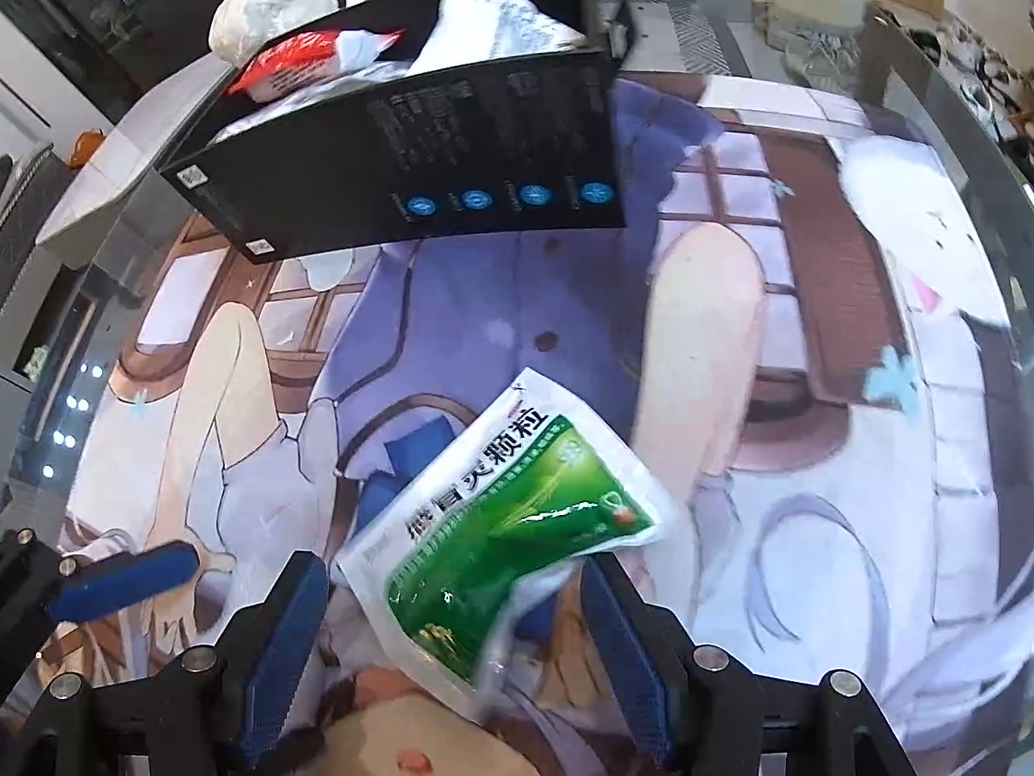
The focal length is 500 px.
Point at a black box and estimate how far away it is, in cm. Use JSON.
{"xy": [509, 142], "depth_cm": 13.1}
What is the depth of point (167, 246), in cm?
30.0
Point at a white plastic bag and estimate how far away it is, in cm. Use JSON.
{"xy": [535, 487], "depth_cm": 14.0}
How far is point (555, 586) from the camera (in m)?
0.135
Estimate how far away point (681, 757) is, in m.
0.061
